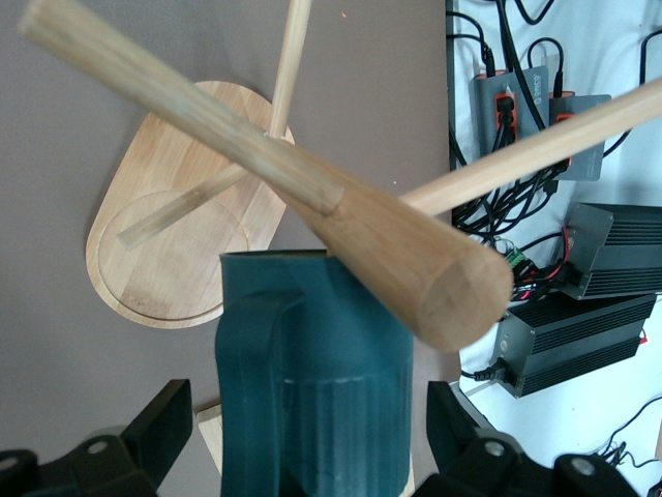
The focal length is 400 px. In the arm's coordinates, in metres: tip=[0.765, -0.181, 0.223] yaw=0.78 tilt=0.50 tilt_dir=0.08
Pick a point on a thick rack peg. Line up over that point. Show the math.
Thick rack peg: pixel (393, 249)
Going straight down, the gripper lands at: (309, 404)
Offset right in the picture ≈ 0.006 m
Offset up in the picture ≈ 0.087 m
Picture right, in the arm's axes = (cos(yaw), sin(yaw)) = (cos(0.78), sin(0.78)) = (0.711, 0.703)
Picture up, in the arm's axes = (-sin(yaw), cos(yaw)) = (-0.703, 0.711)
Move = offset right × picture right + offset up × picture up = 0.006 × (0.711, 0.703) + 0.087 × (-0.703, 0.711) = (-0.057, 0.066) m
Target = tip + move = (0.765, -0.181) + (-0.057, 0.066) = (0.708, -0.115) m
Length of the move = √((-0.057)² + 0.066²) = 0.087 m
Lined up already (within 0.02 m)? 0.087 ≥ 0.02, so no
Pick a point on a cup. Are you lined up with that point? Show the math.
Cup: pixel (321, 382)
Going straight down, the gripper lands at: (309, 404)
Offset right in the picture ≈ -0.003 m
Offset up in the picture ≈ 0.031 m
Picture right, in the arm's axes = (cos(yaw), sin(yaw)) = (cos(0.78), sin(0.78)) = (0.711, 0.703)
Picture up, in the arm's axes = (-sin(yaw), cos(yaw)) = (-0.703, 0.711)
Move = offset right × picture right + offset up × picture up = -0.003 × (0.711, 0.703) + 0.031 × (-0.703, 0.711) = (-0.024, 0.020) m
Target = tip + move = (0.765, -0.181) + (-0.024, 0.020) = (0.741, -0.161) m
Length of the move = √((-0.024)² + 0.020²) = 0.031 m
Lined up (within 0.02 m)? 0.031 ≥ 0.02, so no
